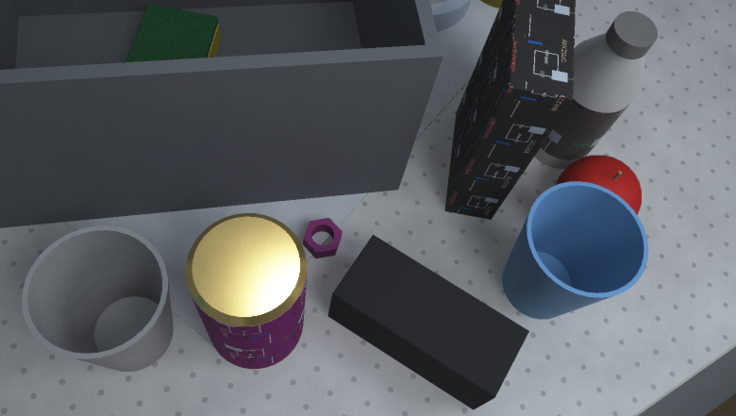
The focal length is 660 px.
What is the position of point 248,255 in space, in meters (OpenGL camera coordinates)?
(-0.065, -0.026, -0.362)

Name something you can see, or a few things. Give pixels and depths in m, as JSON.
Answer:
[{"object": "can", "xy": [249, 288], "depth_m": 0.354}, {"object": "box", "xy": [512, 97], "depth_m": 0.381}, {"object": "cup", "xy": [101, 299], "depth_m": 0.447}, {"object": "bottle", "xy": [600, 88], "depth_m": 0.461}]

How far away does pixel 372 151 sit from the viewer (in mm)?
462

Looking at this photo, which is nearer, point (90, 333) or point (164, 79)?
point (164, 79)

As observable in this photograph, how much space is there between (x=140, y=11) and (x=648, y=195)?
1.510 ft

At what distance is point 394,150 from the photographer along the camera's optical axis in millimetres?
466

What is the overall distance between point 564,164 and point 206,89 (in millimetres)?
313

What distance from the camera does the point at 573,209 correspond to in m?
0.464

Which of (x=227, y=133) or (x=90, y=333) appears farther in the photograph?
(x=90, y=333)

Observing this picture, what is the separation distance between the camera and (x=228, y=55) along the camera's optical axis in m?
0.560

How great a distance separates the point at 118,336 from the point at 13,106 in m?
0.174

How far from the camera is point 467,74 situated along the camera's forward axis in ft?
1.913

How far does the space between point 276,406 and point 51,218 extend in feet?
0.693

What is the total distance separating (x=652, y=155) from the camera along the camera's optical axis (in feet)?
1.873

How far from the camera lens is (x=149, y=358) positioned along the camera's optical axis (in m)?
0.427

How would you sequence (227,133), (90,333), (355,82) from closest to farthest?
(355,82), (227,133), (90,333)

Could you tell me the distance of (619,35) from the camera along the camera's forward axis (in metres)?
0.433

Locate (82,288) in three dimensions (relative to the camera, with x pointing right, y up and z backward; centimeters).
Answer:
(-18.2, -5.1, -42.2)
